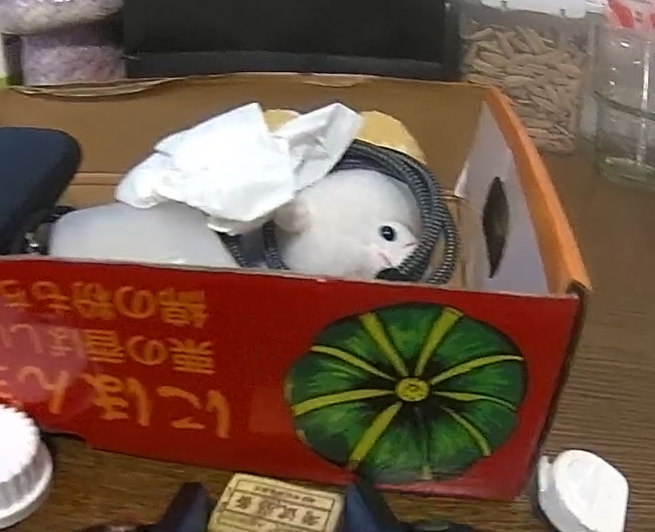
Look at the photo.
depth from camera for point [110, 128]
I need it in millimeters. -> roughly 372 mm
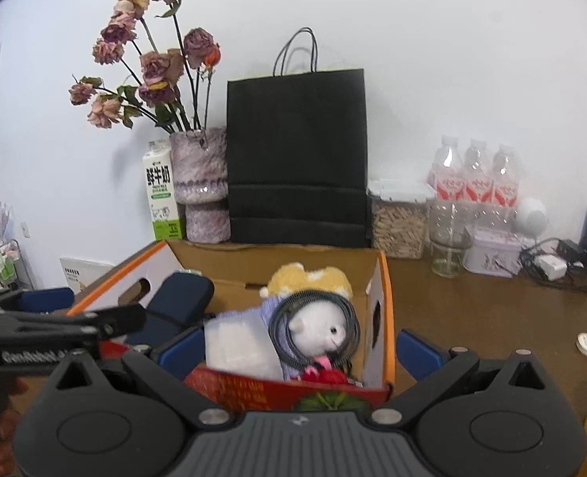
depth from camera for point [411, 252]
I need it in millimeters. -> roughly 492 mm
